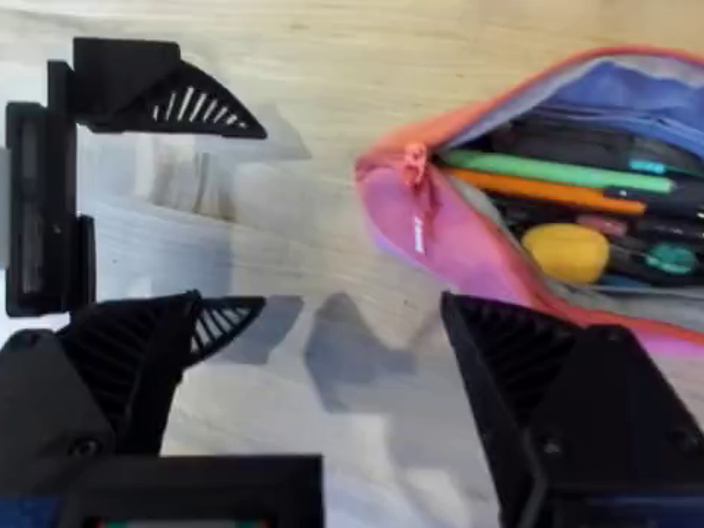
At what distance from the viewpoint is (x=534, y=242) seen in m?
0.29

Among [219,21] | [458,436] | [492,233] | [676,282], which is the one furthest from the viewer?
[219,21]

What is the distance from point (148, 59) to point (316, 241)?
152mm

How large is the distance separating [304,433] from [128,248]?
19.2 centimetres

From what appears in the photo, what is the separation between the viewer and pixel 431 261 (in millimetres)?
295

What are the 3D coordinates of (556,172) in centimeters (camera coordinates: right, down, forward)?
(10.5, -4.7, 28.3)

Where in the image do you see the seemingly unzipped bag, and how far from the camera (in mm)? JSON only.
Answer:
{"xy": [574, 206], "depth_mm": 287}

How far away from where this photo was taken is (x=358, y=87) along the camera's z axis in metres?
0.36

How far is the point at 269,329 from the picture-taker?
0.36 metres

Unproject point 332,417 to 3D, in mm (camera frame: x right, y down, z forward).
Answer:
(-13, 99, 347)

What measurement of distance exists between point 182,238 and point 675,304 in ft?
1.00

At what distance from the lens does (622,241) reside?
0.943 feet

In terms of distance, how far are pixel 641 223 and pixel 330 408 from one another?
20.7 cm

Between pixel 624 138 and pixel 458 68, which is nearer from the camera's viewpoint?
pixel 624 138

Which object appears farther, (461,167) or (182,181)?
(182,181)

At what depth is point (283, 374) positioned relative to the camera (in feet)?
1.17

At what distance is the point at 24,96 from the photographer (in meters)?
0.44

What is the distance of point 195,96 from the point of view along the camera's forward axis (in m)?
0.29
